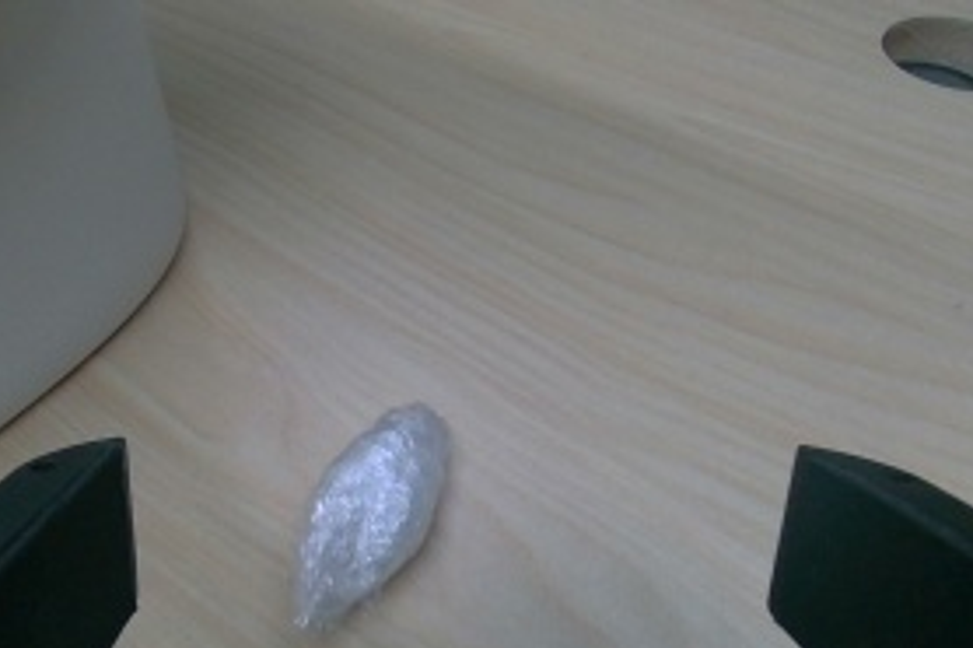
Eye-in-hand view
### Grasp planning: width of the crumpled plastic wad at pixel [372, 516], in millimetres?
Approximately 25 millimetres

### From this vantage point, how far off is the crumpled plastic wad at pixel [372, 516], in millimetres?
Approximately 164 millimetres

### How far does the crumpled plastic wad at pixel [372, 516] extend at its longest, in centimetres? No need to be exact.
Approximately 6 centimetres

